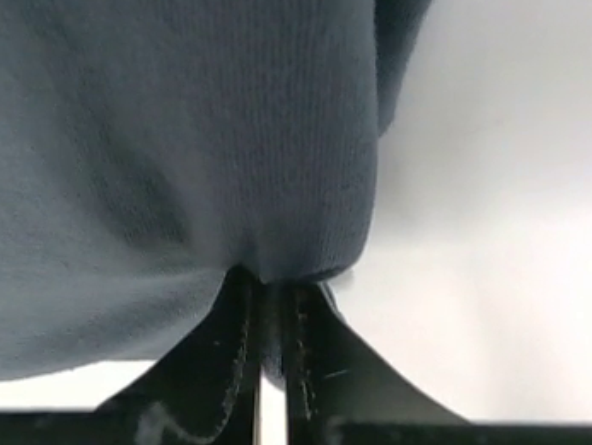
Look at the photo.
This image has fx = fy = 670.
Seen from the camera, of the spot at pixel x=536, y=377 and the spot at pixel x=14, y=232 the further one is the spot at pixel x=536, y=377.
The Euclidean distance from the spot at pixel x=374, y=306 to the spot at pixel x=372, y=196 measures 48 mm.
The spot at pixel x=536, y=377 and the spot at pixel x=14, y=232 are 156 mm apart.
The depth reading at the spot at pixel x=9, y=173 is 142 mm.
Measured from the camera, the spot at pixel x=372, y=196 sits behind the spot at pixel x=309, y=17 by 36 mm.
